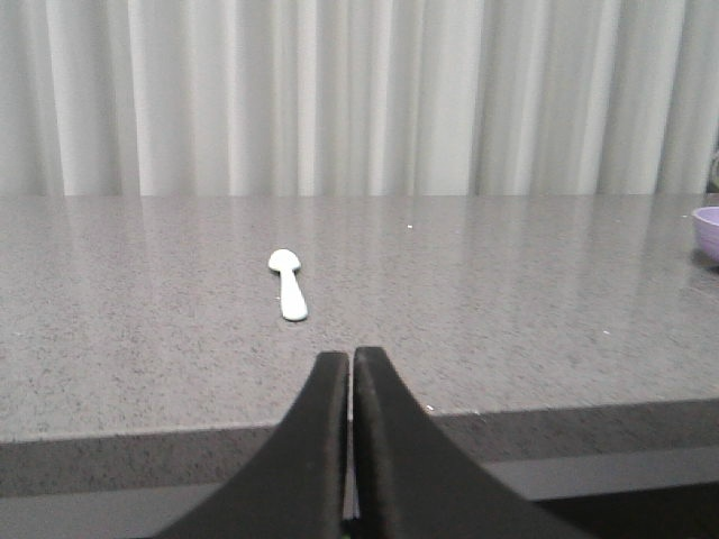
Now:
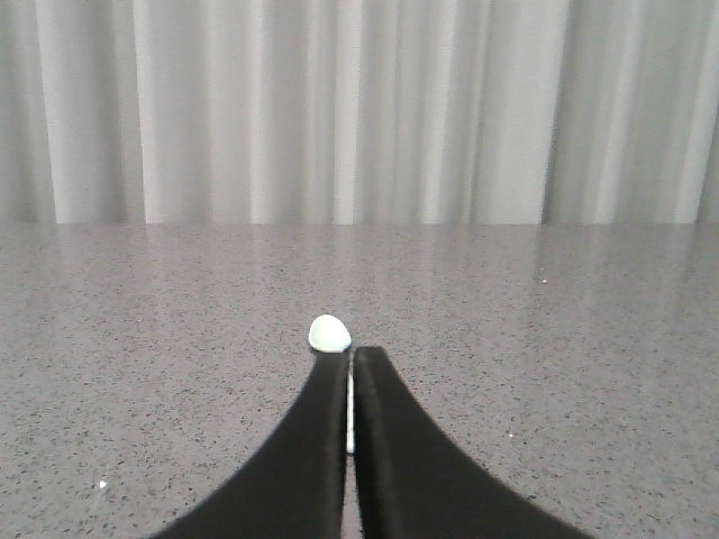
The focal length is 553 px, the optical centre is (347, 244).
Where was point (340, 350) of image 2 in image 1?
[291, 269]
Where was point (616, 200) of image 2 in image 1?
[532, 175]
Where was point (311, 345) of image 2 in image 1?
[270, 267]
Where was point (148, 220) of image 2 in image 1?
[143, 193]
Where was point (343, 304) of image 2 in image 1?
[297, 247]
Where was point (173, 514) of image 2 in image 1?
[176, 347]
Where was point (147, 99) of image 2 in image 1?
[140, 92]
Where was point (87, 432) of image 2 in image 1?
[113, 313]
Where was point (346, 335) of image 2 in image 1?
[297, 261]
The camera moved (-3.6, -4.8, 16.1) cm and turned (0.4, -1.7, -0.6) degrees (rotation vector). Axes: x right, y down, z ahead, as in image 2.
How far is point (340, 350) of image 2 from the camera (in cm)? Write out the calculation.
In image 1: (291, 269)
Lens distortion: small
Corrected for the turn = (291, 269) rotated by (-0.4, 1.7, 0.6) degrees = (307, 272)
Disparity in y = 272 − 350 = -78 px
Pixels from centre = 272 − 244 = 28 px
Depth = (focal length × move down − pixels from centre × move ahead) / disparity = (553 × (-4.8) − 28 × 16.1) / (-78) = (-2654.4 − 450.8) / (-78) = -3105.2 / (-78) = 39.8 cm
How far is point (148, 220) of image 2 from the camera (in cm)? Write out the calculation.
In image 1: (143, 193)
Lens distortion: small
Corrected for the turn = (143, 193) rotated by (-0.4, 1.7, 0.6) degrees = (162, 195)
Disparity in y = 195 − 220 = -25 px
Pixels from centre = 195 − 244 = -49 px
Depth = (focal length × move down − pixels from centre × move ahead) / disparity = (553 × (-4.8) − (-49) × 16.1) / (-25) = (-2654.4 − (-788.9)) / (-25) = -1865.5 / (-25) = 74.6 cm
